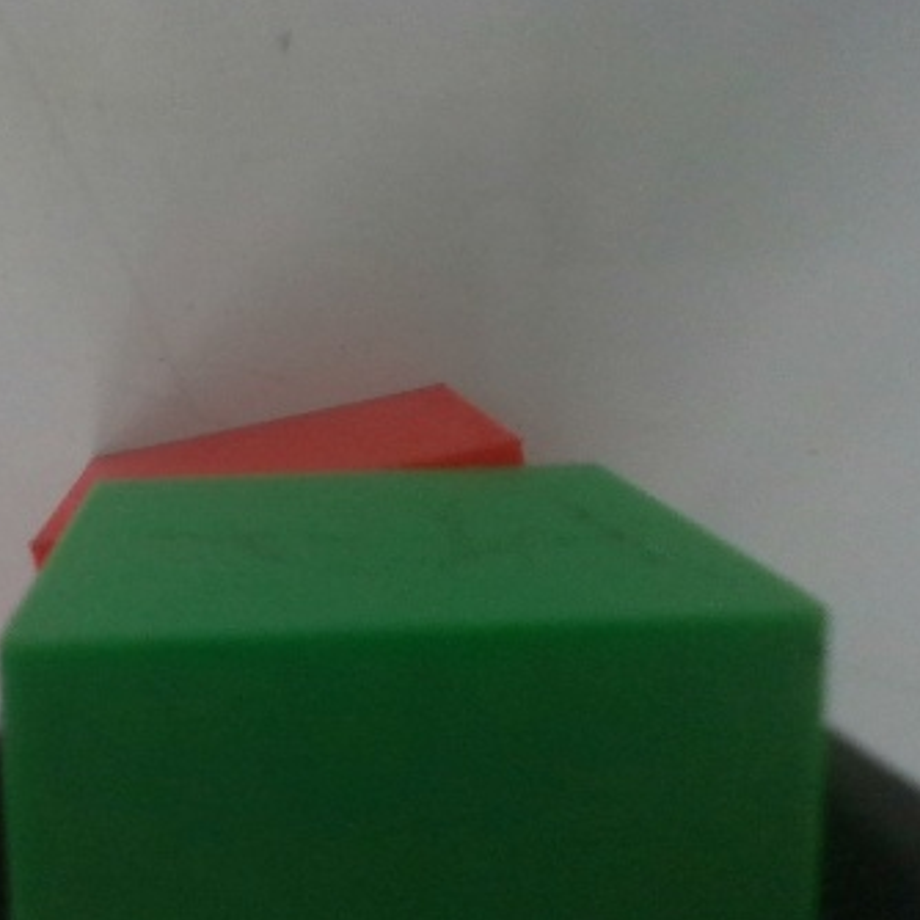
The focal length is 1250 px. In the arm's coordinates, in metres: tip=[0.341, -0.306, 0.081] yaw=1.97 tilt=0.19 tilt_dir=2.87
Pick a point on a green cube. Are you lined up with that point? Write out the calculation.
Green cube: pixel (411, 728)
Where the gripper would land: (371, 804)
Offset right in the picture ≈ -0.001 m
Offset up in the picture ≈ 0.019 m
Picture right, in the arm's axes = (cos(yaw), sin(yaw)) = (cos(1.97), sin(1.97)) = (-0.389, 0.921)
Picture up, in the arm's axes = (-sin(yaw), cos(yaw)) = (-0.921, -0.389)
Move = offset right * picture right + offset up * picture up = -0.001 * (-0.389, 0.921) + 0.019 * (-0.921, -0.389) = (-0.017, -0.008) m
New position = tip + move = (0.341, -0.306) + (-0.017, -0.008) = (0.324, -0.314) m
Distance to move = sqrt((-0.017)^2 + (-0.008)^2) = 0.019 m
Lined up (within 0.02 m)? 0.019 < 0.02, so yes
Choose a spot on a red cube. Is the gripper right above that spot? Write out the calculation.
Red cube: pixel (274, 444)
Where the gripper would land: (371, 804)
Offset right in the picture ≈ -0.004 m
Offset up in the picture ≈ 0.026 m
Picture right, in the arm's axes = (cos(yaw), sin(yaw)) = (cos(1.97), sin(1.97)) = (-0.389, 0.921)
Picture up, in the arm's axes = (-sin(yaw), cos(yaw)) = (-0.921, -0.389)
Move = offset right * picture right + offset up * picture up = -0.004 * (-0.389, 0.921) + 0.026 * (-0.921, -0.389) = (-0.022, -0.014) m
New position = tip + move = (0.341, -0.306) + (-0.022, -0.014) = (0.319, -0.320) m
Distance to move = sqrt((-0.022)^2 + (-0.014)^2) = 0.026 m
Lined up (within 0.02 m)? 0.026 >= 0.02, so no
